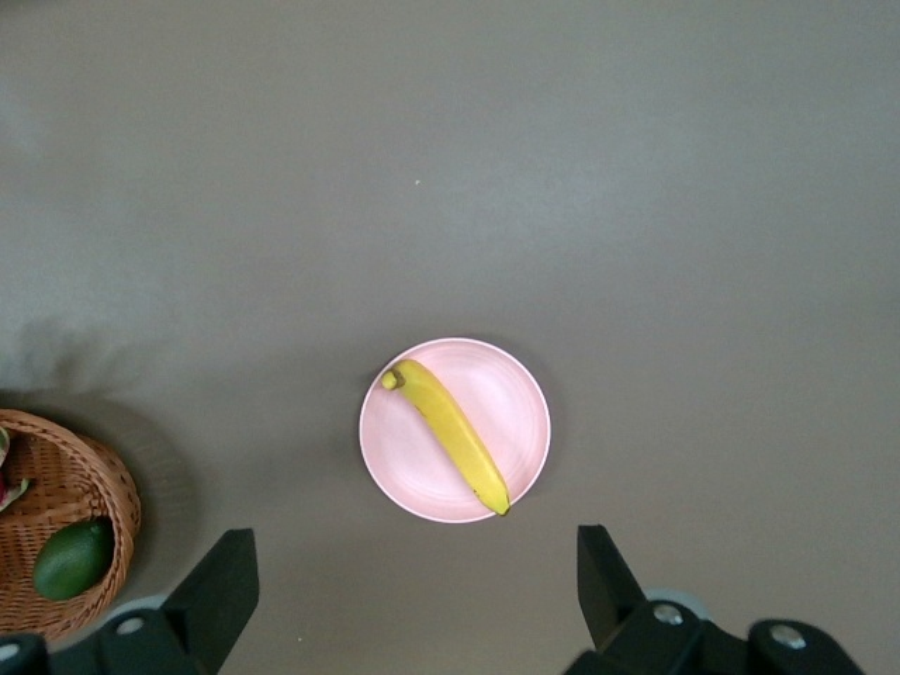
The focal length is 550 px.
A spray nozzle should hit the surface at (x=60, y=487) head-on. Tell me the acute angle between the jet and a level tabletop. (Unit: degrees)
87

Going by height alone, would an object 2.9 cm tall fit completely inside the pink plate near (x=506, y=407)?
no

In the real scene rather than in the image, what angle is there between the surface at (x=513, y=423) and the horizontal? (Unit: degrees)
10

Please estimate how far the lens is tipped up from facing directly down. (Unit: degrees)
7

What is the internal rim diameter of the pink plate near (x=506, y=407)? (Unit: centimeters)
18.0

